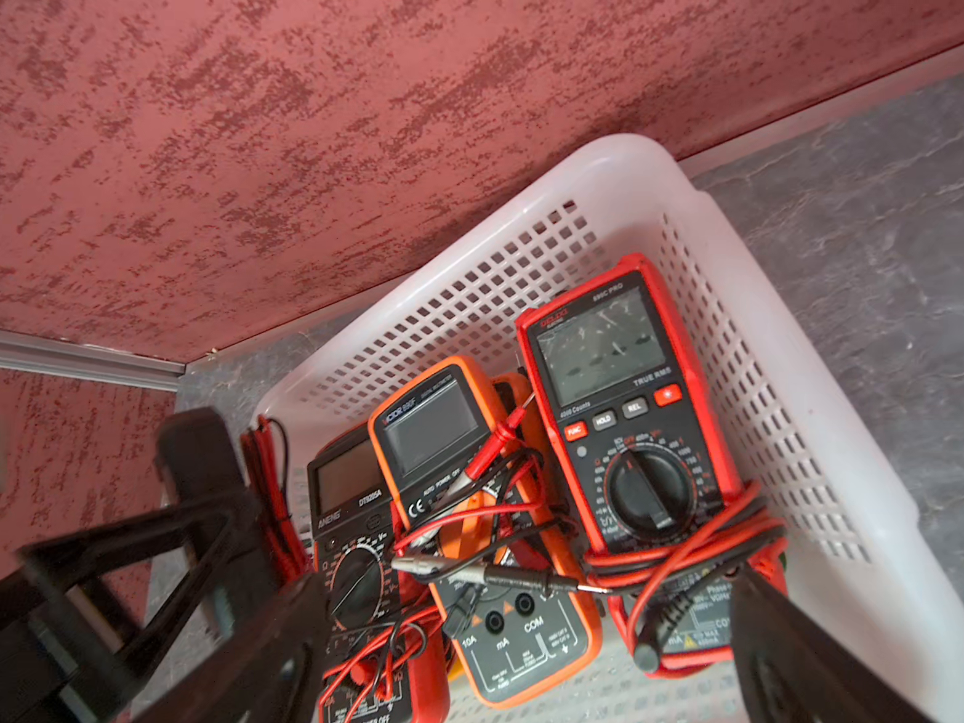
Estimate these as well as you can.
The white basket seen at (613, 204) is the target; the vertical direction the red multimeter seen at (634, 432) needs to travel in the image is up.
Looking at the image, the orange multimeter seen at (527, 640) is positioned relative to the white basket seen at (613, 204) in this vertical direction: down.
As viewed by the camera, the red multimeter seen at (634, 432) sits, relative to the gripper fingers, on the right.
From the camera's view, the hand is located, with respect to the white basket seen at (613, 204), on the left.
